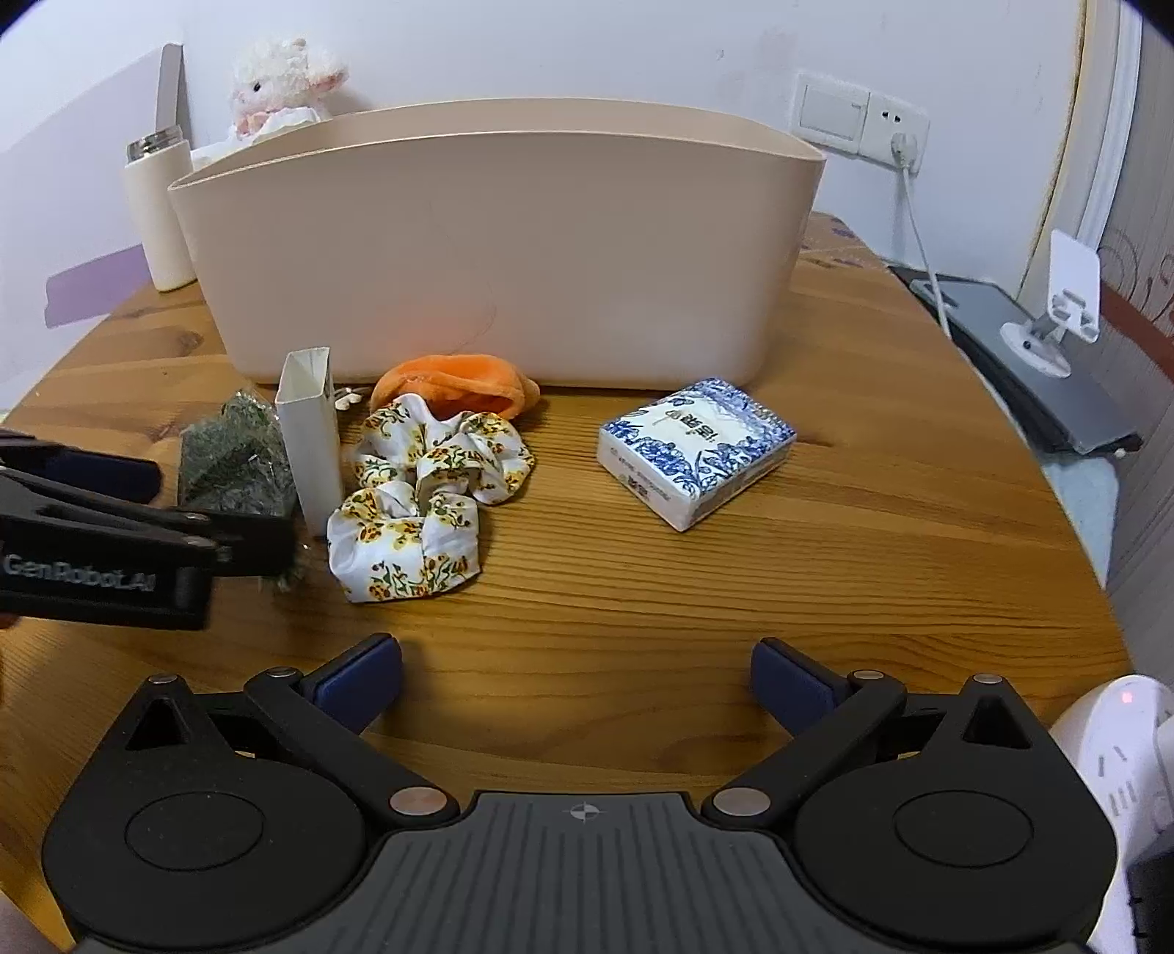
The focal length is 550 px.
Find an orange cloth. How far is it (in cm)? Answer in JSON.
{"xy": [456, 382], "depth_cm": 19.7}
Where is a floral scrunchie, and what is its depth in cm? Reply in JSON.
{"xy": [425, 492], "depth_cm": 17.3}
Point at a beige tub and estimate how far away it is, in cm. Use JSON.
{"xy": [499, 249], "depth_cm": 18.2}
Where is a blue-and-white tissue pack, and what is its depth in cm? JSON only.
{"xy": [694, 448], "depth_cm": 18.7}
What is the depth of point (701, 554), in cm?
18.5
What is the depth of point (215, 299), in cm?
20.0
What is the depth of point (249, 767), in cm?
5.6
